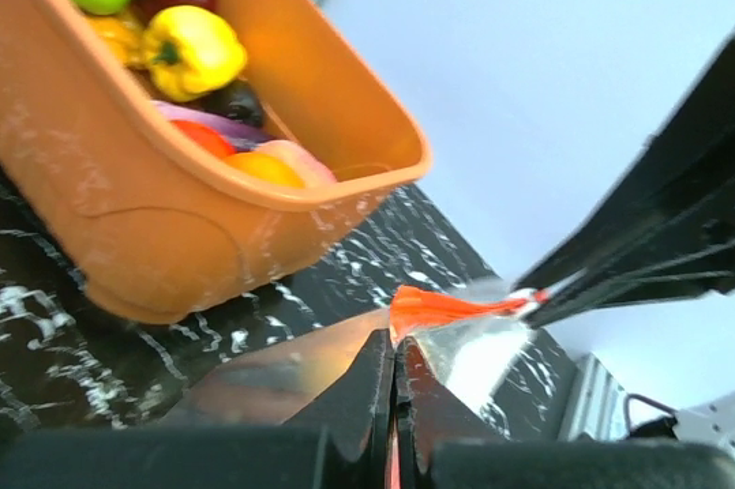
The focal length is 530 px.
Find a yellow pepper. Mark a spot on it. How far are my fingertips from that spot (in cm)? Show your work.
Where the fingertips would meet: pixel (396, 350), depth ≈ 14.9 cm
Yellow pepper: pixel (192, 55), depth ≈ 45.6 cm
Forward = object depth - fingertip depth = 45.6 - 14.9 = 30.7 cm
Right of the fingertips ≈ -18.0 cm
Down from the fingertips ≈ -21.5 cm
Total distance = sqrt(forward^2 + right^2 + down^2) = sqrt(30.7^2 + (-18.0)^2 + (-21.5)^2) = 41.6 cm
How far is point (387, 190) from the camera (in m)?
0.400
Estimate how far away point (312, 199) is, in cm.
30.0
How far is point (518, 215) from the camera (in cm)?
82.8
